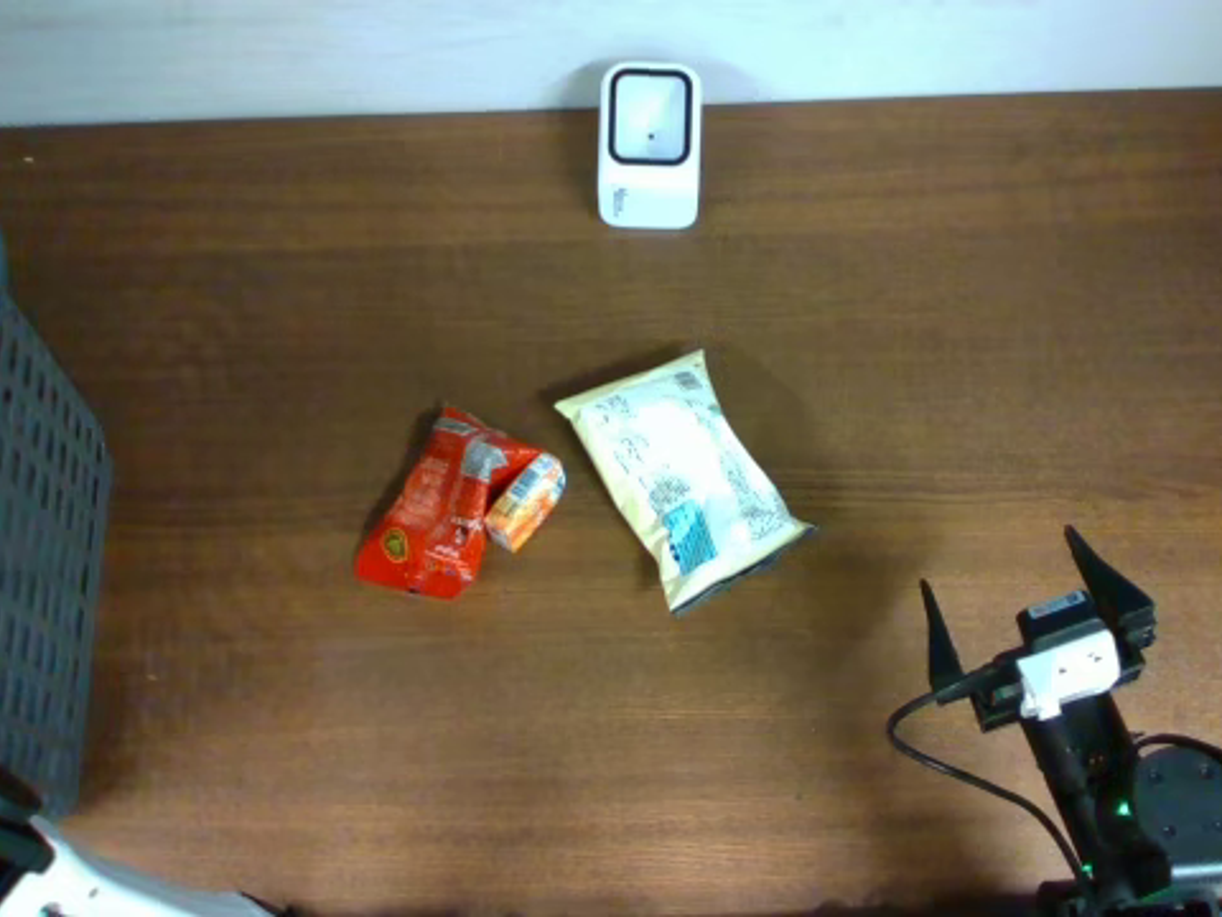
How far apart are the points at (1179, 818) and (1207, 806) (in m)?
0.02
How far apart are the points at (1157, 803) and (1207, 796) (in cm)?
2.7
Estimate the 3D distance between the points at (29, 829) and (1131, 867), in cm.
55.3
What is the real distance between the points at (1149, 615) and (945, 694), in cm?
13.4
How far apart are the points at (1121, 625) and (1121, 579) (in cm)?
2.9
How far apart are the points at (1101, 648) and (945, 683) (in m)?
0.11
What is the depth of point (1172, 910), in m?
0.65
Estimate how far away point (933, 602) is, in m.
0.75
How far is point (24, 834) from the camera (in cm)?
50.7
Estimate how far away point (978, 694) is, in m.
0.70
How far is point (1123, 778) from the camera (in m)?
0.61
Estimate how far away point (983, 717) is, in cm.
70.2
